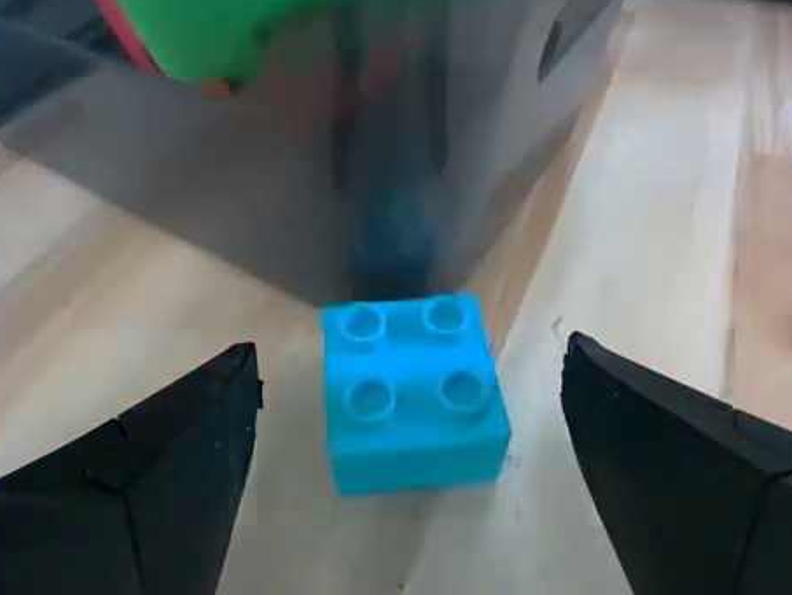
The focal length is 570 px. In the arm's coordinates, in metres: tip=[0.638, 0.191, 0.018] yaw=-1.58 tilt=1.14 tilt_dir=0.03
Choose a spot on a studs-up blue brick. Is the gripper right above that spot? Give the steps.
Studs-up blue brick: pixel (413, 396)
Going straight down, the gripper lands at: (421, 371)
Error right in the image ≈ -0.002 m
Error up in the image ≈ -0.009 m
Image right, in the arm's axes = (cos(yaw), sin(yaw)) = (cos(-1.58), sin(-1.58)) = (-0.009, -1.000)
Image up, in the arm's axes = (-sin(yaw), cos(yaw)) = (1.000, -0.009)
Move = error right · image right + error up · image up = -0.002 · (-0.009, -1.000) + (-0.009) · (1.000, -0.009) = (-0.009, 0.002) m
Goal = tip + move = (0.638, 0.191) + (-0.009, 0.002) = (0.629, 0.193) m
Distance to move = √((-0.009)² + 0.002²) = 0.009 m
Lined up (within 0.02 m)? 0.009 < 0.02, so yes
